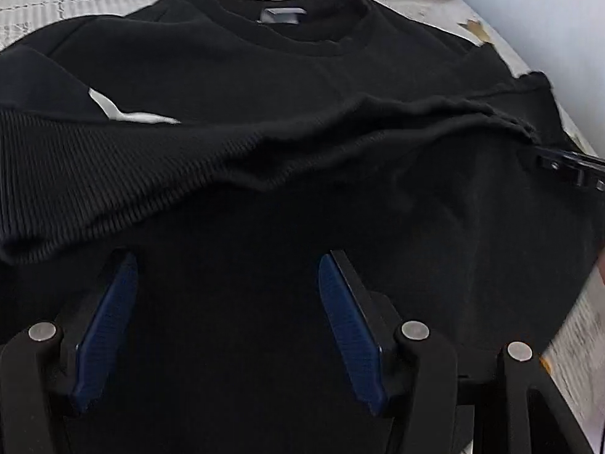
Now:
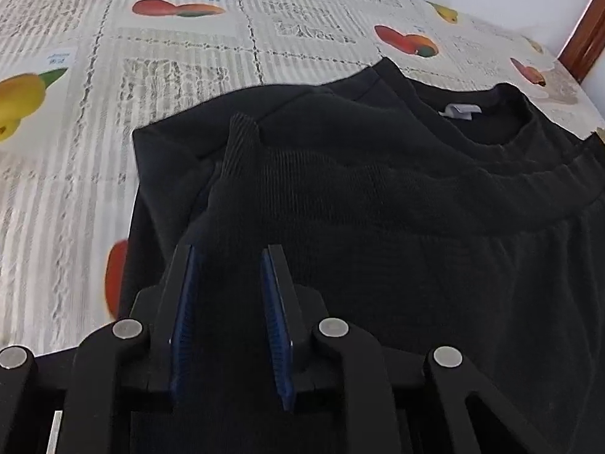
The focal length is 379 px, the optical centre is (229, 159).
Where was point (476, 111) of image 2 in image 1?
[299, 12]
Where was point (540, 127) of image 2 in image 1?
[382, 18]
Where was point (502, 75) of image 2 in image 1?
out of view
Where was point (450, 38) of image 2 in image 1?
out of view
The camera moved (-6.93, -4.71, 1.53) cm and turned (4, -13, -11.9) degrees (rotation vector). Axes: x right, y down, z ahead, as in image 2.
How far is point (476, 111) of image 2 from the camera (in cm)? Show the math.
Match in image 1: (299, 12)
Lens distortion: too large to triangulate
Depth by eye ≈ 29.0 cm
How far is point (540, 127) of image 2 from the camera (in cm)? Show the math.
Match in image 1: (382, 18)
Lens distortion: too large to triangulate
Depth by eye ≈ 28.2 cm
